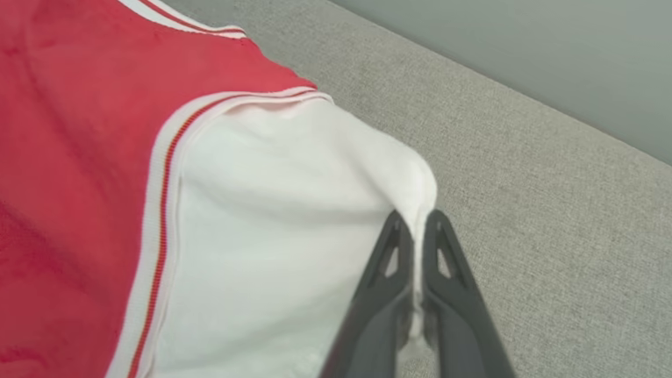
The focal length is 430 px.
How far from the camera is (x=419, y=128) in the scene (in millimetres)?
269

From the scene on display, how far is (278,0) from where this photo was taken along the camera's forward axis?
0.318 m

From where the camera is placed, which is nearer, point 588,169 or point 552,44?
point 588,169

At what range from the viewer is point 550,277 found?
0.760 feet

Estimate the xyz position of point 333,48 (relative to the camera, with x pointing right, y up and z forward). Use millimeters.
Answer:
(-1, 97, 298)

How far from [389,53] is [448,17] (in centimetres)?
19.4

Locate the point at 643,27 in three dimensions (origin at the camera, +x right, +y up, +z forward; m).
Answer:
(0.270, 0.143, 0.340)

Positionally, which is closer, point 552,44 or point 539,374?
point 539,374

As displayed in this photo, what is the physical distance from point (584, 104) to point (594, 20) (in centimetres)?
10.2

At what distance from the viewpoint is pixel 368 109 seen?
0.271 m

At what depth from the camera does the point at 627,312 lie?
0.226 metres

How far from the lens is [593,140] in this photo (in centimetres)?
28.9

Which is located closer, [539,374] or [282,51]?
[539,374]

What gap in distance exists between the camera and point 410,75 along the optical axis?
29.5cm

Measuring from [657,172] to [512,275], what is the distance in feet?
0.513

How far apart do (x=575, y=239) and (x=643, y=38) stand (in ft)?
0.773

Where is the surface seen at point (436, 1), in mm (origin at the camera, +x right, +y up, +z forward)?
(108, 203, 450)

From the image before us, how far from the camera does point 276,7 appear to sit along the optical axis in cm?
31.2

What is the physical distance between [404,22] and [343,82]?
0.857ft

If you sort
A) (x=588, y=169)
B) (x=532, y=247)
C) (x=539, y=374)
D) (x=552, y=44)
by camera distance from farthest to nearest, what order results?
(x=552, y=44)
(x=588, y=169)
(x=532, y=247)
(x=539, y=374)

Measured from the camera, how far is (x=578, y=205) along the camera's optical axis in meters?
0.255

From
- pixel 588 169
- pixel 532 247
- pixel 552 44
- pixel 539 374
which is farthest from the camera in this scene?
pixel 552 44

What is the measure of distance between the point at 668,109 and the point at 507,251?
296 millimetres
